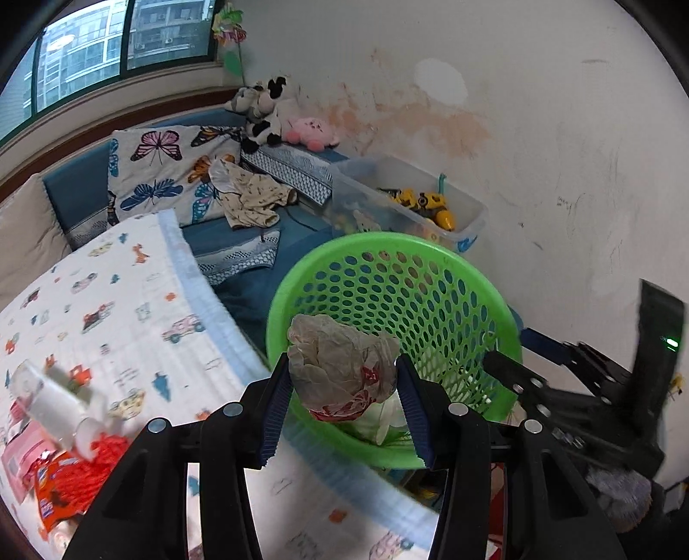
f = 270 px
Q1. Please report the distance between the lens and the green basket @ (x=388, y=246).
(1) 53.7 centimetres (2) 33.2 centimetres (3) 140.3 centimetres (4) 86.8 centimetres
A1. 2

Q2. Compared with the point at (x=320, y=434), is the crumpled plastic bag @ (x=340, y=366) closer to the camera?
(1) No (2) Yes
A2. 2

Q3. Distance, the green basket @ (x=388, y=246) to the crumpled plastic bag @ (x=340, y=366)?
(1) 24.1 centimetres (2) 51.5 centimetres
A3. 1

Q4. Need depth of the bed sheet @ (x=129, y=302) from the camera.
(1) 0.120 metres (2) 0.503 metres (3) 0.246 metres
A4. 3

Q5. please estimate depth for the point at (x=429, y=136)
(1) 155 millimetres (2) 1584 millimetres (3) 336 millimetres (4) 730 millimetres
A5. 4

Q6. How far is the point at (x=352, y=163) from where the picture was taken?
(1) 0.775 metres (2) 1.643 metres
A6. 1

